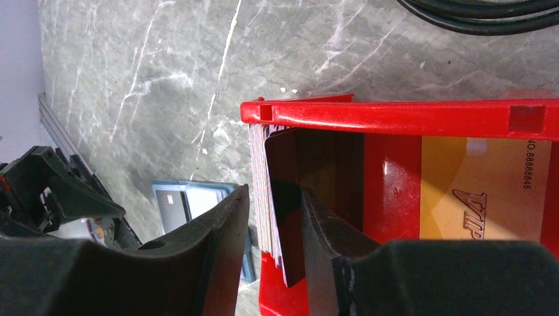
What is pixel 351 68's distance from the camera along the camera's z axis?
0.179 metres

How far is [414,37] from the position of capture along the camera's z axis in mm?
153

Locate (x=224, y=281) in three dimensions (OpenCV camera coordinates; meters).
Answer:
(-0.019, 0.039, 0.090)

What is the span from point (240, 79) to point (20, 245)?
8.73 inches

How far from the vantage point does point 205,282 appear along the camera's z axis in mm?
69

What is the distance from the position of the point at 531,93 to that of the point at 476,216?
62 millimetres

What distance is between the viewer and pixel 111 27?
1.197 ft

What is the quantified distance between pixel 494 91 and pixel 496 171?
0.129 feet

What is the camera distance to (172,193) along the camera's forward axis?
1.088ft

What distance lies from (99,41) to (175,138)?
0.205m

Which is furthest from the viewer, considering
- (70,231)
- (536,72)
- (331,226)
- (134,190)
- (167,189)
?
(70,231)

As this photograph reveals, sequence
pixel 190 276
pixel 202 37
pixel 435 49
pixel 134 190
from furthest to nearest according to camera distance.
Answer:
pixel 134 190 → pixel 202 37 → pixel 435 49 → pixel 190 276

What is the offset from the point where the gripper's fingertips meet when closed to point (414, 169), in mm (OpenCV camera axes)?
(77, -12, 8)

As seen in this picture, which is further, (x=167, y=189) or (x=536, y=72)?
(x=167, y=189)

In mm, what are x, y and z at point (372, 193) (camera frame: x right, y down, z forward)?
(54, 23, 177)

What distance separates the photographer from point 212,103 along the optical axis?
27.1 cm

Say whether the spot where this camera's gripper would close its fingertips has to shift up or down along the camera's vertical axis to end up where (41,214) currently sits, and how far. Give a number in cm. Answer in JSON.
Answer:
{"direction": "down", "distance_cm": 5.2}

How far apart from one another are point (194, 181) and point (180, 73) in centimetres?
11.6

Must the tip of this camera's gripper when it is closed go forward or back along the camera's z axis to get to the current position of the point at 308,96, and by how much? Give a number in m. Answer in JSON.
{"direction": "forward", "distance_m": 0.054}

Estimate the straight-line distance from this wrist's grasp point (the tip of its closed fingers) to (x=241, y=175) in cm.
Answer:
12.2

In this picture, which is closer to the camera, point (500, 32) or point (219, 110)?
point (500, 32)

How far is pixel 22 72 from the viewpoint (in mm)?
583

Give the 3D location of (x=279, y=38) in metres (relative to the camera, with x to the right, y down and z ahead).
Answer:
(-0.004, -0.086, 0.207)

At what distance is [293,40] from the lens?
201 mm

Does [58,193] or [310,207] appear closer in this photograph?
[310,207]

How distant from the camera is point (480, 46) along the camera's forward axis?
5.38 inches

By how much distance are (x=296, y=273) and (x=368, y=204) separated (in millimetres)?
63
